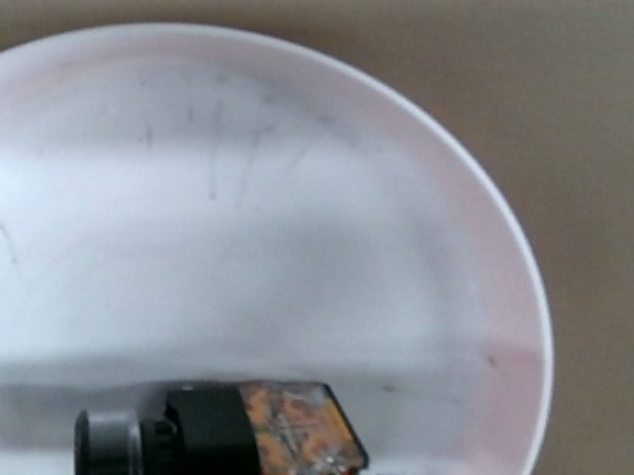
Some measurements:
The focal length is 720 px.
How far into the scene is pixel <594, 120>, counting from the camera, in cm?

Roughly 18.0 centimetres from the viewpoint.

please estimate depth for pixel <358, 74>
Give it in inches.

Somewhere near 5.8 inches.

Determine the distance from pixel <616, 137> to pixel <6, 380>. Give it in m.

Roughly 0.167 metres.

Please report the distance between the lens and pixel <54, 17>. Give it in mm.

Maybe 154 millimetres.

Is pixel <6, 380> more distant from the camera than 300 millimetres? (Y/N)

N.

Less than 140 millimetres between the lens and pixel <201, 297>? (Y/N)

N.

